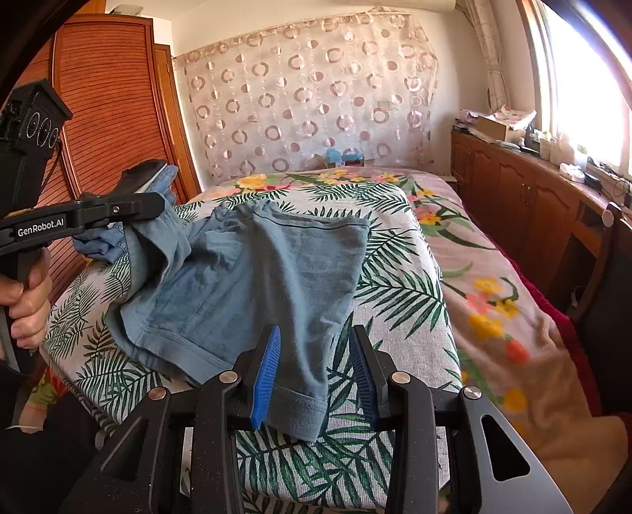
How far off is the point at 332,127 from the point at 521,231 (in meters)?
1.636

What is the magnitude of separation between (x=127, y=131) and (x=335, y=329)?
4.421 feet

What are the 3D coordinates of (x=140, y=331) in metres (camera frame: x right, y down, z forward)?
(-0.180, 0.059, 0.216)

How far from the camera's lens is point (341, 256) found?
0.912 feet

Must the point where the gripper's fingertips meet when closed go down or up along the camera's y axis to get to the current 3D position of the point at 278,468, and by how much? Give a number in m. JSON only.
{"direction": "down", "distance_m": 0.086}

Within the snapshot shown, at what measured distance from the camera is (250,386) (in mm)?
75

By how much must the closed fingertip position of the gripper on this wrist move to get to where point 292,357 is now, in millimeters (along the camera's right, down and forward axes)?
(-16, 24, 47)

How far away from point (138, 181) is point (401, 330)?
60.1 cm

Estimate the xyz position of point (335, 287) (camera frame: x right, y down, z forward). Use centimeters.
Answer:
(2.3, 1.2, 24.1)

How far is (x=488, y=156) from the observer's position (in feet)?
4.061

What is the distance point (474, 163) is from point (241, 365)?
199.9 centimetres

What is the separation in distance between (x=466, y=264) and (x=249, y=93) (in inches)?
83.01

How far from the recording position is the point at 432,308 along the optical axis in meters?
0.206

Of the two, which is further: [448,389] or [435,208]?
[435,208]

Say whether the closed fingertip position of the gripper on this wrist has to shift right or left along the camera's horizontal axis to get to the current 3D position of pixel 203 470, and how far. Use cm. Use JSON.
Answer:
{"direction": "left", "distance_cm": 2.7}

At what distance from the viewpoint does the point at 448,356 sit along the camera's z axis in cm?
16.7

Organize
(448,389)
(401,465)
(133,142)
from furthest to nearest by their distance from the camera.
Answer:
(133,142), (448,389), (401,465)

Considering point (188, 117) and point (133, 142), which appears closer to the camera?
point (133, 142)

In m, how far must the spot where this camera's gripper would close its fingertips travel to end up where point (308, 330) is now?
0.072

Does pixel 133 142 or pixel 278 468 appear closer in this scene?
pixel 278 468

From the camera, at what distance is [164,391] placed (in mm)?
68

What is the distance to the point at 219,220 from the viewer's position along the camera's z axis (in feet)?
1.306

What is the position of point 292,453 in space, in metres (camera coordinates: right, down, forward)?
(-0.012, 0.114, 0.132)

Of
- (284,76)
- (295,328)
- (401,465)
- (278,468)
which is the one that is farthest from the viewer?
(284,76)

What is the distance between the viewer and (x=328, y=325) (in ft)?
0.660

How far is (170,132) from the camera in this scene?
3.786 feet

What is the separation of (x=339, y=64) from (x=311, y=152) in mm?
846
